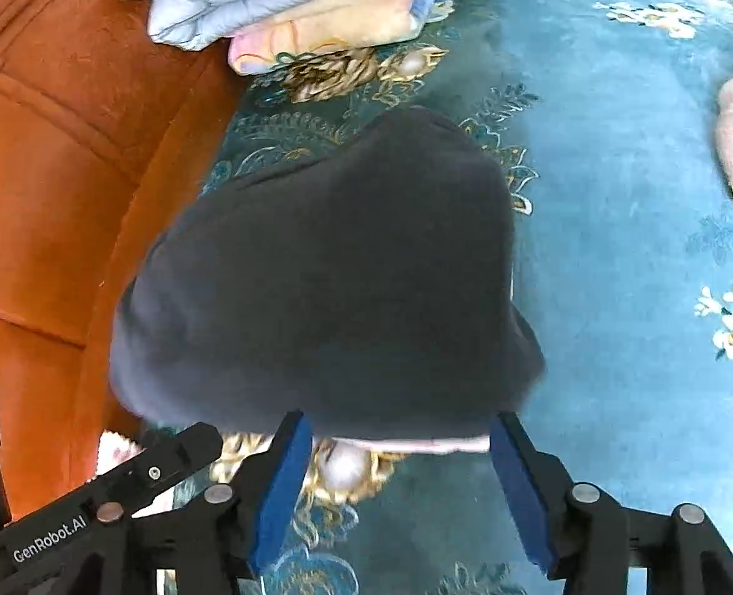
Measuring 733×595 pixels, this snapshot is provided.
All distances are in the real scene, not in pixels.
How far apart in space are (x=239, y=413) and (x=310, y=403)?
7.2 cm

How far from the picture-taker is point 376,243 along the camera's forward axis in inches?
8.16

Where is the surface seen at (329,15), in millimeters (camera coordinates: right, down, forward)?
(-75, -492, 532)

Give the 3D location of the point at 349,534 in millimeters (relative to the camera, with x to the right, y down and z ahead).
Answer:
(-22, 243, 342)

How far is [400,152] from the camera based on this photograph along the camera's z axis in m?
0.225

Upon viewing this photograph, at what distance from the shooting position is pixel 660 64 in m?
0.362

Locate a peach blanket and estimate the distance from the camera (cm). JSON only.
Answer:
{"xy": [337, 20], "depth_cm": 53.9}

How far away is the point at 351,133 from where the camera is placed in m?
0.532

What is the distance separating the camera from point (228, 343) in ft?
0.848

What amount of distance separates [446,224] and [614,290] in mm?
236

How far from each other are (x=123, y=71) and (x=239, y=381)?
0.565 metres

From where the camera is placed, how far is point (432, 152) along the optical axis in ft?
0.726

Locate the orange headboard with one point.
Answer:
[14,161]

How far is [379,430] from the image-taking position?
0.198 meters

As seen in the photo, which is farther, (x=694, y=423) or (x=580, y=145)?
(x=580, y=145)

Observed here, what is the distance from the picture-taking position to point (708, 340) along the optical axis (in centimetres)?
25.6

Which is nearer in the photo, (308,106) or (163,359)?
(163,359)

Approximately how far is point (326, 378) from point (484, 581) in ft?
0.857

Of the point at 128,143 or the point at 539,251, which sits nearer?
the point at 539,251
